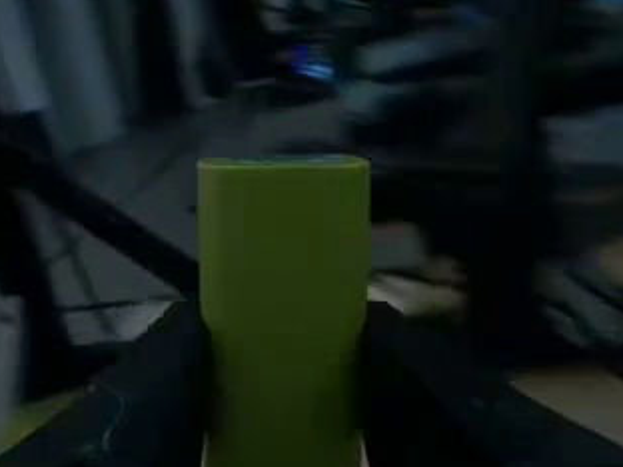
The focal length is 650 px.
**Of the spot at (x=68, y=84) and the spot at (x=330, y=298), which sits deeper in the scene?
1) the spot at (x=68, y=84) 2) the spot at (x=330, y=298)**
1) the spot at (x=68, y=84)

**Of the spot at (x=122, y=22) and the lime-green block @ (x=284, y=352), which sits deeper in the scene?
1) the spot at (x=122, y=22) 2) the lime-green block @ (x=284, y=352)**
1) the spot at (x=122, y=22)

**Of the spot at (x=208, y=380) and the spot at (x=54, y=70), which sits deeper in the scene?
1) the spot at (x=54, y=70) 2) the spot at (x=208, y=380)**
1) the spot at (x=54, y=70)

